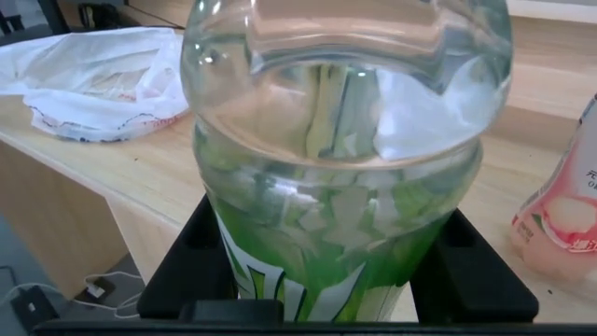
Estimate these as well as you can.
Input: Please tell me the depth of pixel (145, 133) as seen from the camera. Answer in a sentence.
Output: In this image, the depth of pixel (145, 133) is roughly 47.2 cm.
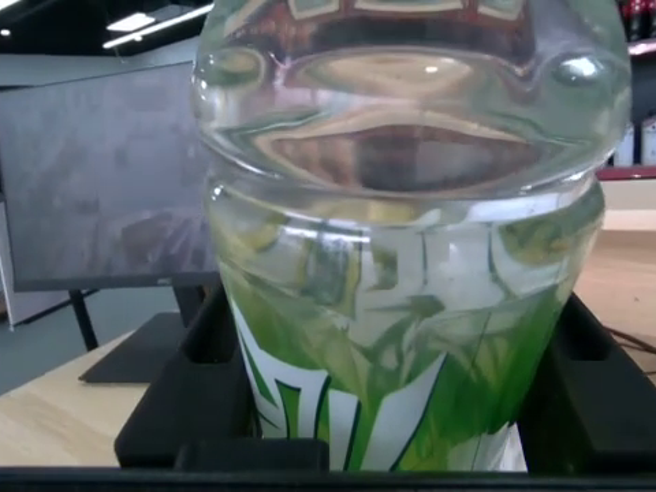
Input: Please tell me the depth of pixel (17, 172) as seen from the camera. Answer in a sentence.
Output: In this image, the depth of pixel (17, 172) is roughly 62.4 cm.
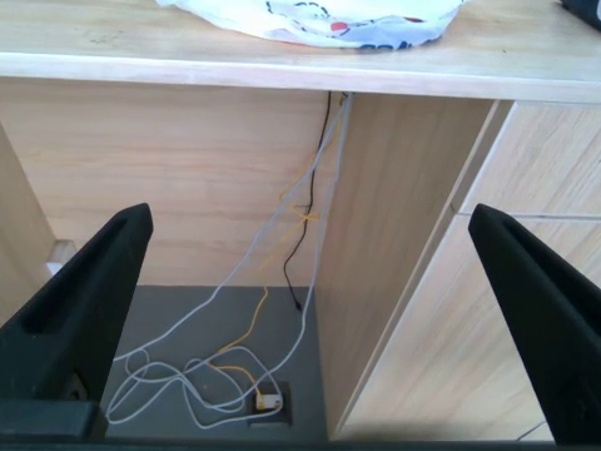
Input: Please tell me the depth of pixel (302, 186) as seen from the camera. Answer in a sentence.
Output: In this image, the depth of pixel (302, 186) is roughly 101.8 cm.
